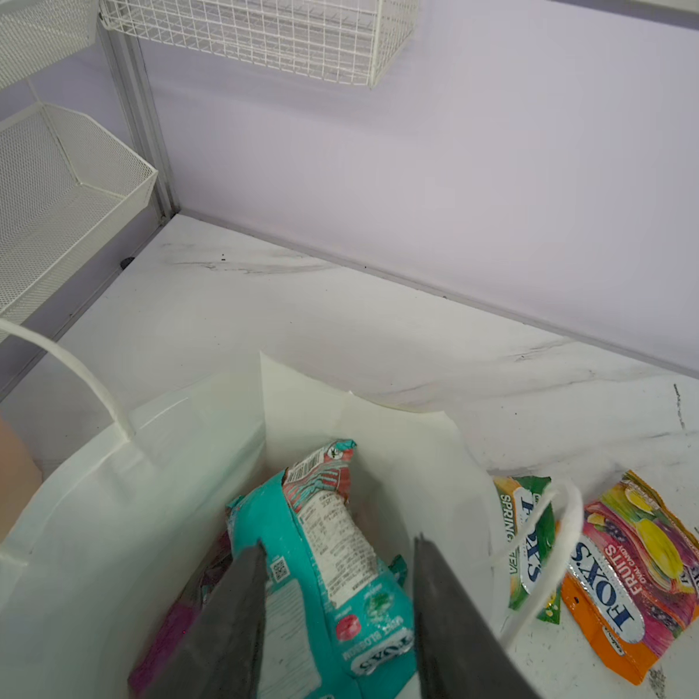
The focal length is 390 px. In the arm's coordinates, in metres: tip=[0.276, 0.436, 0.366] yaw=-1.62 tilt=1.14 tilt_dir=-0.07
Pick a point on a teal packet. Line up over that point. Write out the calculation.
Teal packet: pixel (339, 627)
Spot straight below the gripper: (327, 632)
Error right in the picture ≈ 0.007 m
Error up in the picture ≈ 0.002 m
Picture right, in the arm's axes = (cos(yaw), sin(yaw)) = (cos(-1.62), sin(-1.62)) = (-0.049, -0.999)
Picture up, in the arm's axes = (-sin(yaw), cos(yaw)) = (0.999, -0.049)
Move = error right × picture right + error up × picture up = 0.007 × (-0.049, -0.999) + 0.002 × (0.999, -0.049) = (0.002, -0.007) m
Target = tip + move = (0.276, 0.436) + (0.002, -0.007) = (0.278, 0.429) m
Length of the move = √(0.002² + (-0.007)²) = 0.007 m
Lined up to begin with (within 0.02 m)? 0.007 < 0.02, so yes
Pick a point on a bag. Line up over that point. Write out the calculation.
Bag: pixel (117, 528)
Spot straight below the gripper: (327, 632)
Error right in the picture ≈ -0.123 m
Error up in the picture ≈ 0.043 m
Picture right, in the arm's axes = (cos(yaw), sin(yaw)) = (cos(-1.62), sin(-1.62)) = (-0.049, -0.999)
Picture up, in the arm's axes = (-sin(yaw), cos(yaw)) = (0.999, -0.049)
Move = error right × picture right + error up × picture up = -0.123 × (-0.049, -0.999) + 0.043 × (0.999, -0.049) = (0.049, 0.121) m
Target = tip + move = (0.276, 0.436) + (0.049, 0.121) = (0.325, 0.557) m
Length of the move = √(0.049² + 0.121²) = 0.131 m
Lined up to begin with (within 0.02 m)? 0.131 ≥ 0.02, so no
